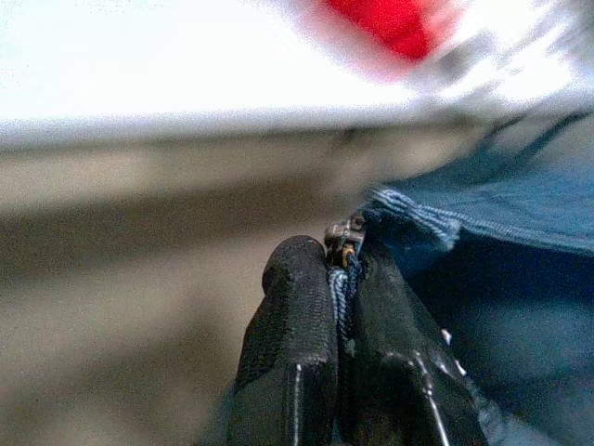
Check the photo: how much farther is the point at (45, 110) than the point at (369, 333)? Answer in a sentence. The gap is 23.4 cm.
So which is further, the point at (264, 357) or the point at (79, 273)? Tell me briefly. The point at (79, 273).
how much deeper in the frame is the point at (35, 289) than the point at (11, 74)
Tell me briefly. Roughly 54.2 cm.
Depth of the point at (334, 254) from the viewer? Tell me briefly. About 8.1 cm from the camera.
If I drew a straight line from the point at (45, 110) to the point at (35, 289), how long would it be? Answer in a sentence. It comes to 72.4 cm.
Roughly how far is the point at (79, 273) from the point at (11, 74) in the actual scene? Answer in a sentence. The distance is about 65.7 cm.
